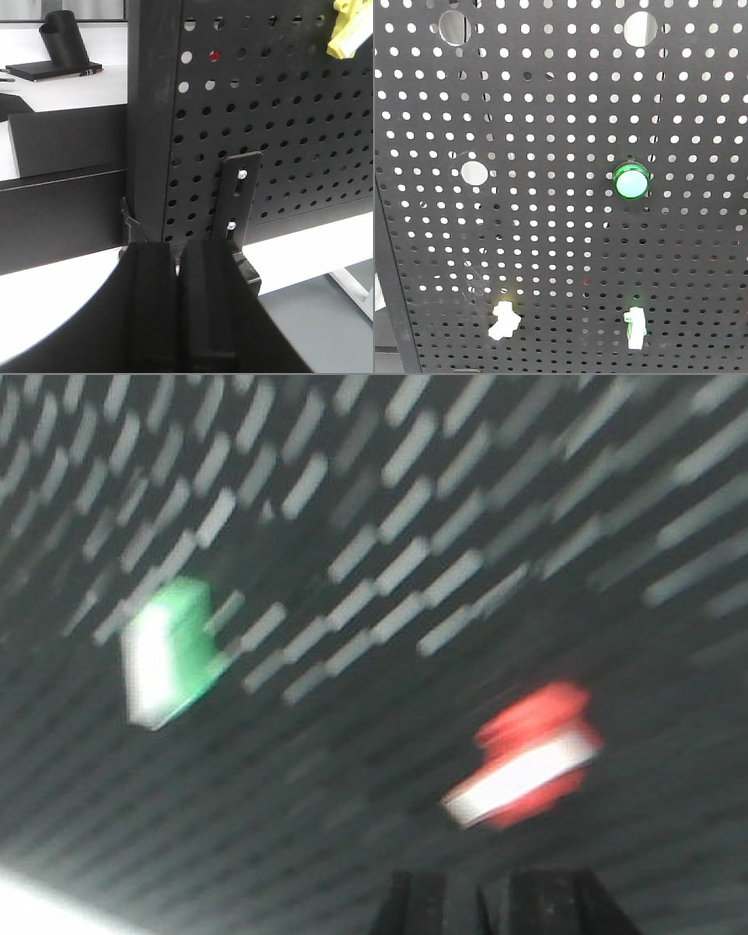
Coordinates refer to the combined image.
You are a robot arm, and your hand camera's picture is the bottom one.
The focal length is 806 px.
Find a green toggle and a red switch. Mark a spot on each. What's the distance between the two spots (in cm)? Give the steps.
Green toggle: at (171, 649), depth ≈ 28.0 cm
Red switch: at (530, 757), depth ≈ 25.6 cm
Gap across the image ≈ 12.7 cm
Depth gap = 28.0 - 25.6 = 2.4 cm
Distance = √(gap across the image² + depth gap²) = √(12.7² + 2.4²) = 12.9 cm
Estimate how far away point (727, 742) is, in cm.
23.3
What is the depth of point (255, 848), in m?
0.313
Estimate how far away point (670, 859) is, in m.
0.255
